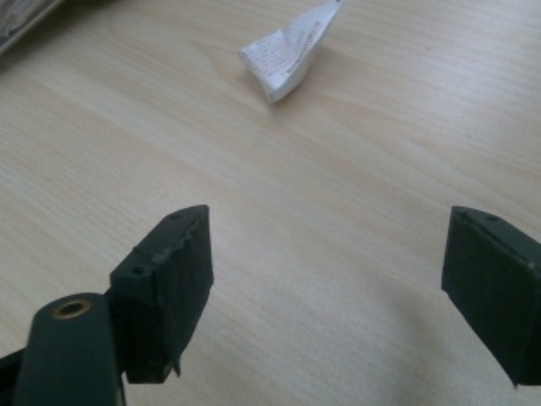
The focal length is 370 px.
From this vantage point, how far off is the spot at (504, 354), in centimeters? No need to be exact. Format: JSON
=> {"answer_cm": 7}
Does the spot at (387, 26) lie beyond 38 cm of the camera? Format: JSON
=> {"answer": false}
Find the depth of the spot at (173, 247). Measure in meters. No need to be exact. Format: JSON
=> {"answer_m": 0.07}
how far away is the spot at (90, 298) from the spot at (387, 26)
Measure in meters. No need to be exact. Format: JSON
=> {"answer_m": 0.21}
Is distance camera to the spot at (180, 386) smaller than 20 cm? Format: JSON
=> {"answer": true}
